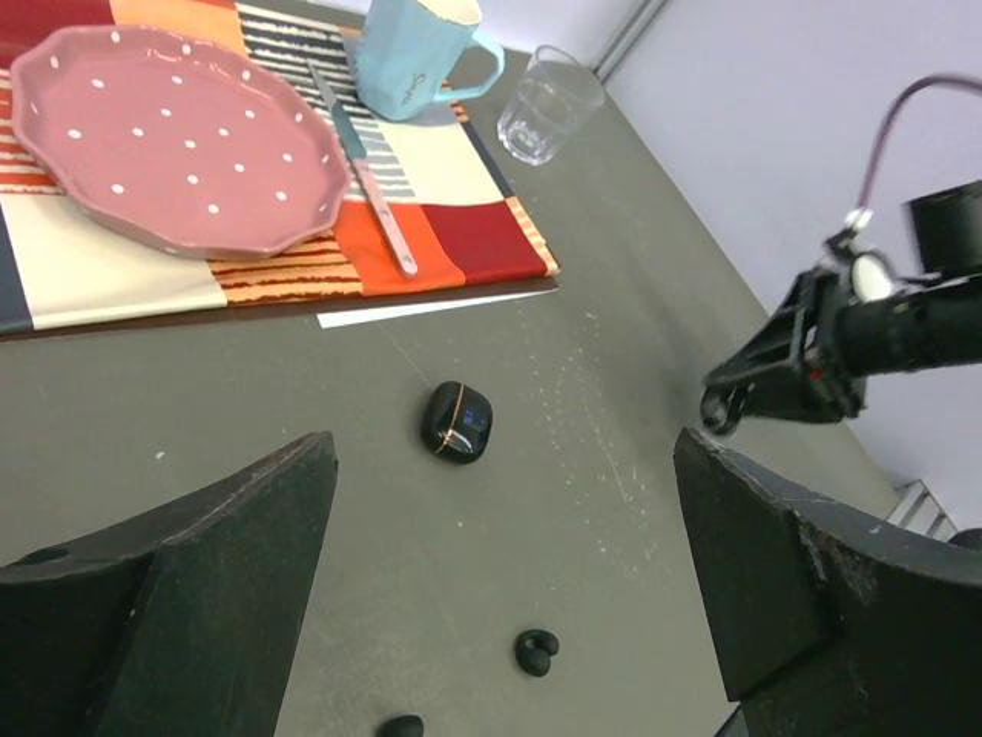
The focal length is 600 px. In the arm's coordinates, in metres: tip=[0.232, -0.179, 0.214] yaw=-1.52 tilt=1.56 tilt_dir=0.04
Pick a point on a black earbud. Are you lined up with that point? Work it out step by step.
Black earbud: at (537, 645)
Where the gripper would land if lowered vertically: (291, 638)
Gap right in the picture ~ 0.140 m
Gap up in the picture ~ 0.016 m
Picture right, in the arm's axes = (cos(yaw), sin(yaw)) = (cos(-1.52), sin(-1.52)) = (0.051, -0.999)
Picture up, in the arm's axes = (-sin(yaw), cos(yaw)) = (0.999, 0.051)
Move = gap right * picture right + gap up * picture up = 0.140 * (0.051, -0.999) + 0.016 * (0.999, 0.051) = (0.023, -0.139) m
Goal = tip + move = (0.232, -0.179) + (0.023, -0.139) = (0.255, -0.318) m
Length of the move = sqrt(0.023**2 + (-0.139)**2) = 0.141 m
Lined up (within 0.02 m)? 0.141 >= 0.02, so no
